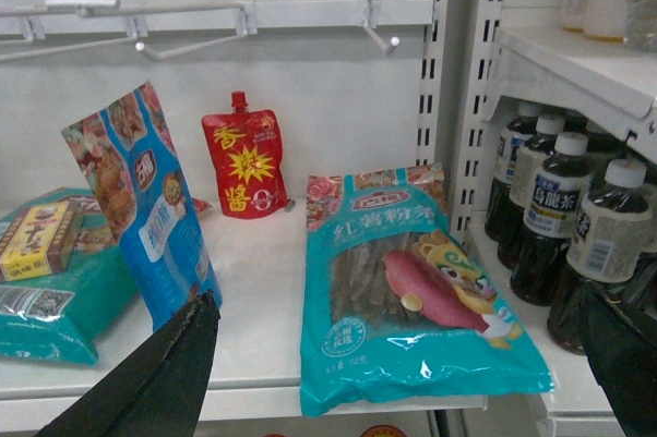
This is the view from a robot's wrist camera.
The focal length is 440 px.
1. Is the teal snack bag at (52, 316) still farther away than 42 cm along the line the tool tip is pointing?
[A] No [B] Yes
A
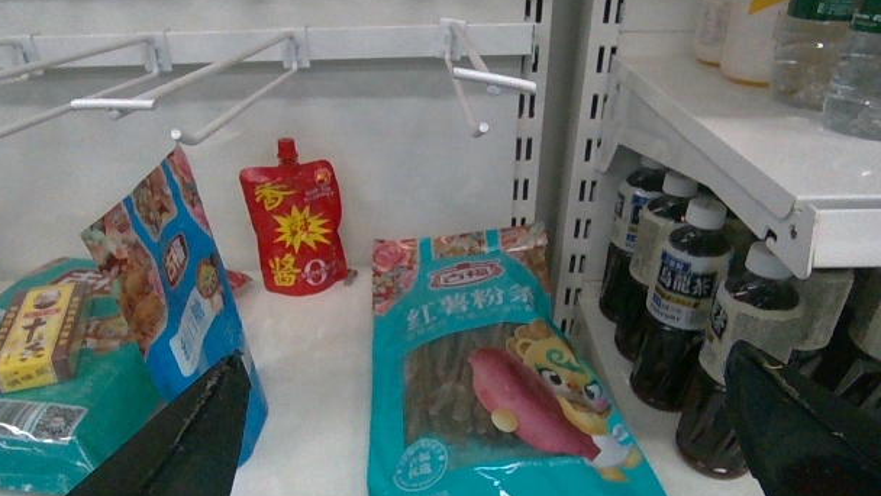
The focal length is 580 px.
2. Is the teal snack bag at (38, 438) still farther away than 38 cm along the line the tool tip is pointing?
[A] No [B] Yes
A
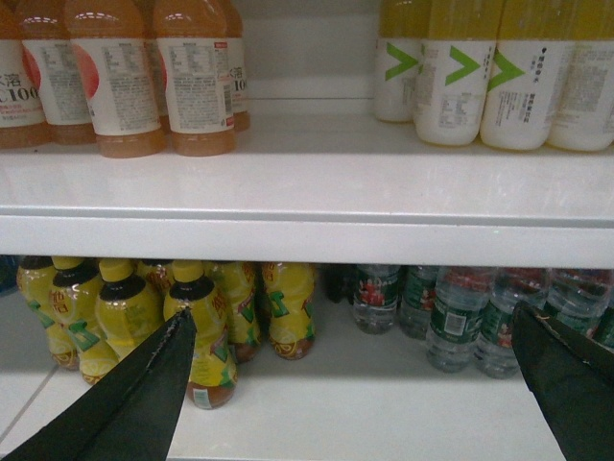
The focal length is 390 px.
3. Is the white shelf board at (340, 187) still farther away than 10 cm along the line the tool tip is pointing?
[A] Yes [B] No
A
